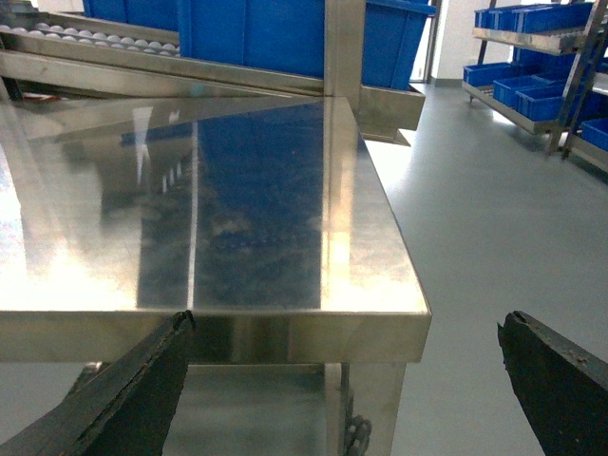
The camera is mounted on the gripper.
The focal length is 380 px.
Prompt: Depth reading at pixel (211, 13)? In cm, please. Round it. Leave out the unit.
Response: 70

Prompt: Depth reading at pixel (363, 279)? In cm, please. Round it. Leave out the unit.
Response: 22

Prompt: Depth reading at pixel (396, 232)? In cm, please. Round it. Leave out the unit.
Response: 27

Prompt: Depth reading at pixel (294, 108)? In cm, please. Round it. Leave out the unit.
Response: 61

Prompt: Depth reading at pixel (514, 378)? In cm, please. Round it. Leave out the unit.
Response: 9

Prompt: Depth reading at pixel (557, 371)? In cm, please. Round it. Leave out the unit.
Response: 8

Prompt: How far is pixel (167, 367) from where the picture was taken? In cm, please. Round it. Leave out the unit.
Response: 9

